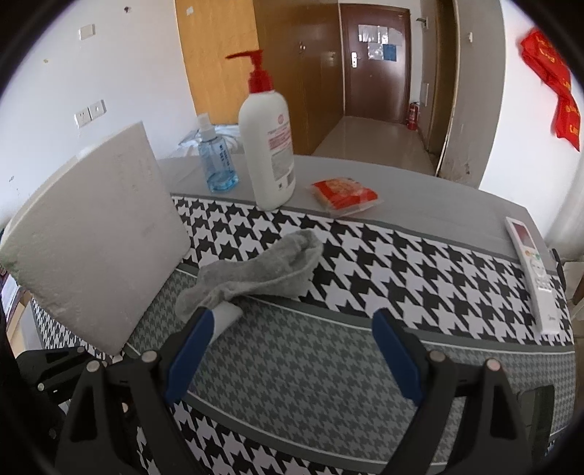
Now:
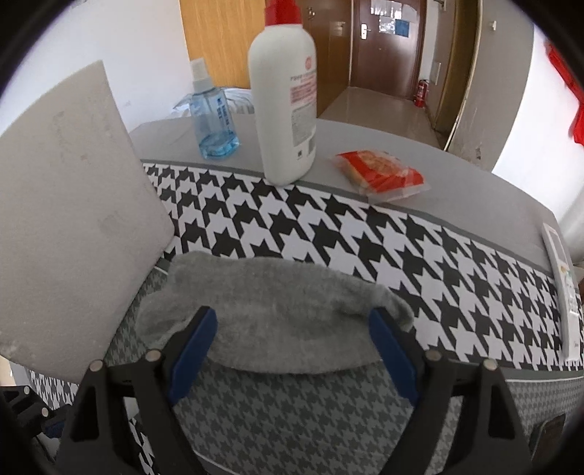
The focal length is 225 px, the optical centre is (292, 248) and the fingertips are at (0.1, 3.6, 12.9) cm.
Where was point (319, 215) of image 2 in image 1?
[295, 229]
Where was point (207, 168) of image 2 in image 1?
[214, 199]
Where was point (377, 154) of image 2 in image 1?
[341, 181]
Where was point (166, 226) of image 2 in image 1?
[185, 241]
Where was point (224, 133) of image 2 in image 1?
[226, 172]
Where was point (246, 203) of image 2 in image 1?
[243, 224]
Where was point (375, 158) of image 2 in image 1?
[338, 183]
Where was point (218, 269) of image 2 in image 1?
[235, 268]
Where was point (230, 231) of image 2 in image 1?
[231, 243]
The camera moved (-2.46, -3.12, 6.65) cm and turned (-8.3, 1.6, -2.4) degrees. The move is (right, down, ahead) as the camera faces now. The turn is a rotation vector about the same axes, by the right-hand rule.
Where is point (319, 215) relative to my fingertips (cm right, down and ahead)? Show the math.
Same point in image 1: (295, 229)
Lens distortion: small
Corrected for the turn = (295, 229) rotated by (8.3, -1.6, 2.4) degrees = (290, 196)
Shift in x = 290 - 319 = -29 px
Pixels from centre = 290 - 292 = -2 px
Depth = (focal length · move right - pixels from centre · move ahead) / shift = (225 · (-2.46) - (-2) · 6.65) / (-29) = (-553.5 - (-13.3)) / (-29) = -540.2 / (-29) = 18.6 cm
Right of the camera = (x - centre x) · depth / focal length = (319 - 292) · 18.6 / 225 = 2.2 cm
Down from the camera = (y - centre y) · depth / focal length = (215 - 248) · 18.6 / 225 = -2.7 cm
Offset = (right, down, depth) - fingertips = (2.2, -2.7, 18.6) - (0.1, 3.6, 12.9) = (2.1, -6.3, 5.7) cm
Between the fingers? no
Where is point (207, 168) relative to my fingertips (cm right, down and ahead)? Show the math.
Same point in image 1: (214, 199)
Lens distortion: too large to triangulate
Depth by eye ≈ 23.5 cm
Right of the camera ≈ -9.8 cm
Down from the camera ≈ -9.3 cm
Offset = (right, down, depth) - fingertips = (-9.8, -9.3, 23.5) - (0.1, 3.6, 12.9) = (-9.9, -12.9, 10.6) cm
Between the fingers? no
